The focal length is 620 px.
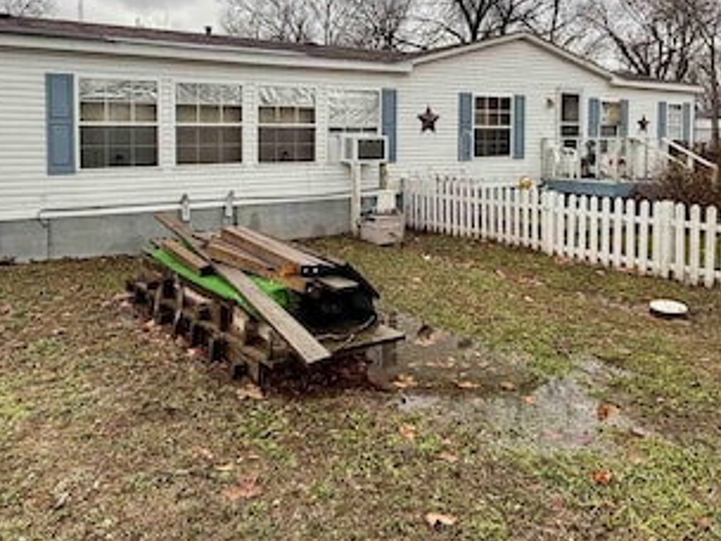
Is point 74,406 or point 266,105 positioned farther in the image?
point 266,105

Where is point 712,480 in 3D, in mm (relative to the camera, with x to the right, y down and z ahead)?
(1752, 998, 3391)

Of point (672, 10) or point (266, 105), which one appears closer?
point (266, 105)

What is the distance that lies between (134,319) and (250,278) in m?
1.77

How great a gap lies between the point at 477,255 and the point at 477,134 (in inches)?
181

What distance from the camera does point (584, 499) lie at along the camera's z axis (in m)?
3.23

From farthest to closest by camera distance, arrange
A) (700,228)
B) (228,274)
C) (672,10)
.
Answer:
(672,10) > (700,228) > (228,274)

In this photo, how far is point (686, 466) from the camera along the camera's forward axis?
3.52m

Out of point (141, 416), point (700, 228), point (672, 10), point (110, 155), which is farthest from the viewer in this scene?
point (672, 10)

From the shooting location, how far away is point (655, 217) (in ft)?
25.2

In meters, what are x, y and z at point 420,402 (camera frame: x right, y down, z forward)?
(0.39, 0.82, 4.34)

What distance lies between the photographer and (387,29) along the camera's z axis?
30271mm

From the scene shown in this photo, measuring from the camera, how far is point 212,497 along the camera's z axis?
10.6 feet

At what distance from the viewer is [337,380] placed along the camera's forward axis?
15.2 ft

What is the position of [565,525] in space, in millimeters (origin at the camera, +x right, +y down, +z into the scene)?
(898, 1080, 3018)

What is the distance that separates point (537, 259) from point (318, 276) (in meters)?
5.07

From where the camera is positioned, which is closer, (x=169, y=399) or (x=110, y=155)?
(x=169, y=399)

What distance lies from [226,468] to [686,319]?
191 inches

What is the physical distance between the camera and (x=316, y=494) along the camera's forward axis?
3.24 metres

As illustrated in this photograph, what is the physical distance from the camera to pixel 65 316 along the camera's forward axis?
20.2 ft

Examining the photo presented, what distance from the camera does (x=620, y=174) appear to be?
15.1m

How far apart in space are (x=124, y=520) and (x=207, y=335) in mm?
2132

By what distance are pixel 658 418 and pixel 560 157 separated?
11.0 m
